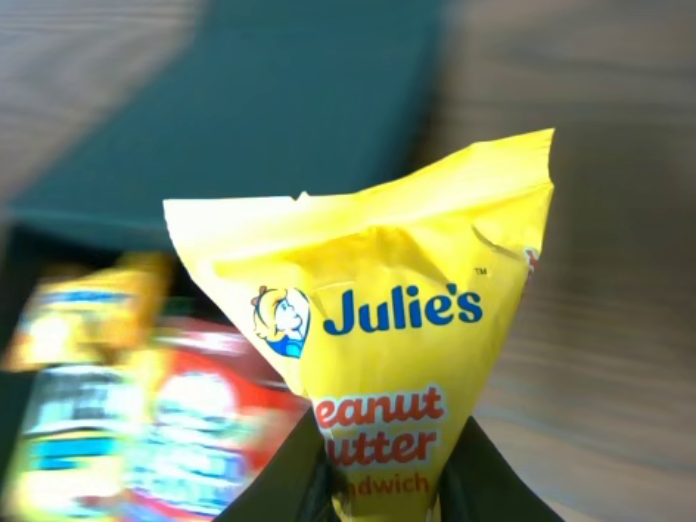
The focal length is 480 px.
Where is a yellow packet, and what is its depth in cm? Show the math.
Pixel: (90, 313)
Edges: (73, 279), (100, 360)
Size in the image = √((100 − 73)² + (360 − 279)²) = 85 px
Physical size ≈ 4.3 cm
Distance from the camera = focal length × physical size / size in the image = 480 × 4.3 / 85 = 24.3 cm
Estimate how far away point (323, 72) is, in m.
0.262
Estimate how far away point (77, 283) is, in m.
0.234
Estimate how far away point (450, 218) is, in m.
0.089
